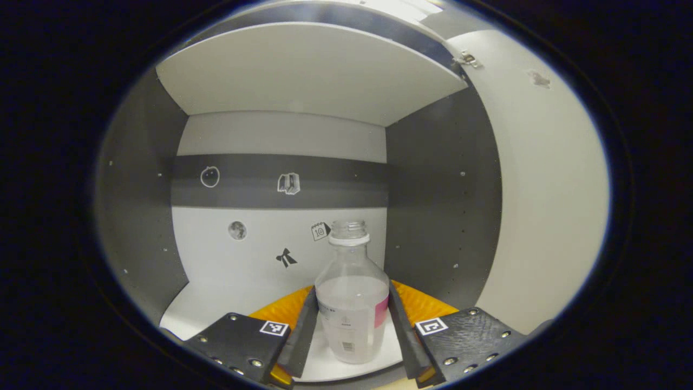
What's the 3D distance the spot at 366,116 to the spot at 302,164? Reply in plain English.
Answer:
Just about 7.9 in.
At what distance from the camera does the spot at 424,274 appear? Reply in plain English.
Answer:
Maybe 11.3 in.
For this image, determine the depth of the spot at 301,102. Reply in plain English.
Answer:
Roughly 11.7 in.
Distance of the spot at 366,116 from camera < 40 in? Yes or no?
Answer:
Yes
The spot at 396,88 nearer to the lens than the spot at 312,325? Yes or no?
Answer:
No
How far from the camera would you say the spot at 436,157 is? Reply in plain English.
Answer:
Looks like 10.9 in.
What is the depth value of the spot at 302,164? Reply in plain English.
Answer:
The spot at 302,164 sits about 13.6 in away.
